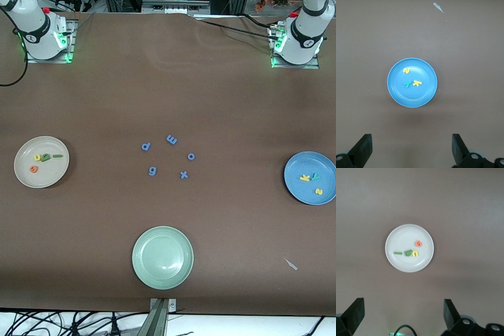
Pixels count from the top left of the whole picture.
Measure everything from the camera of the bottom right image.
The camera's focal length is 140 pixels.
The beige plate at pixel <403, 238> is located 42 centimeters from the end effector's fingertips.
